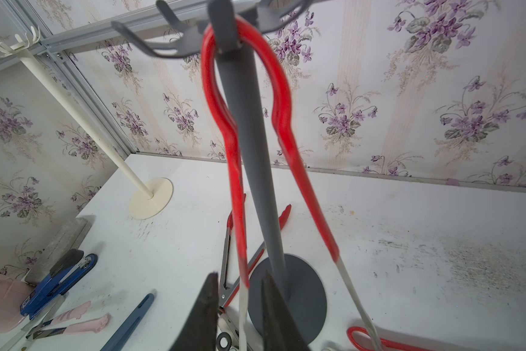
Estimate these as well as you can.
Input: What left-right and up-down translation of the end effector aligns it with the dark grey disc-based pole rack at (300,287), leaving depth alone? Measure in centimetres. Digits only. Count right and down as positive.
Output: 11.3, 25.7
